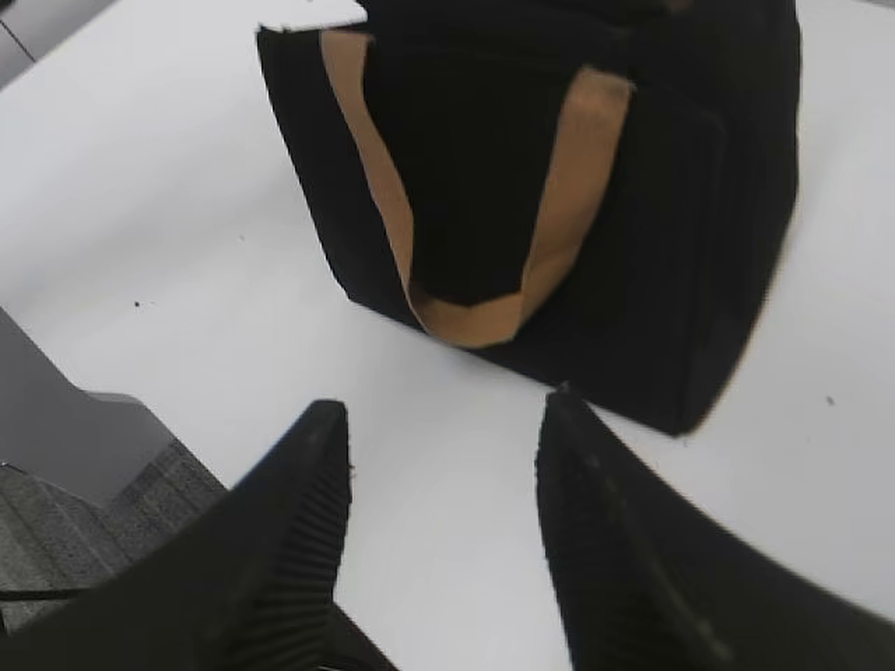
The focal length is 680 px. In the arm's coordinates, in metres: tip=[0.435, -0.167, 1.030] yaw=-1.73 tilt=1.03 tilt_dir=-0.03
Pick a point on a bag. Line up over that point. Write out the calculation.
Bag: at (560, 140)
Spot straight below the gripper: (554, 655)
Error right in the image ≈ 0.034 m
Error up in the image ≈ 0.169 m
Image right, in the arm's axes = (cos(yaw), sin(yaw)) = (cos(-1.73), sin(-1.73)) = (-0.159, -0.987)
Image up, in the arm's axes = (-sin(yaw), cos(yaw)) = (0.987, -0.159)
Move = error right × image right + error up × image up = 0.034 × (-0.159, -0.987) + 0.169 × (0.987, -0.159) = (0.161, -0.060) m
New position = tip + move = (0.435, -0.167) + (0.161, -0.060) = (0.596, -0.227) m
Distance to move = √(0.161² + (-0.060)²) = 0.172 m
Lined up already (within 0.02 m)? 0.172 ≥ 0.02, so no
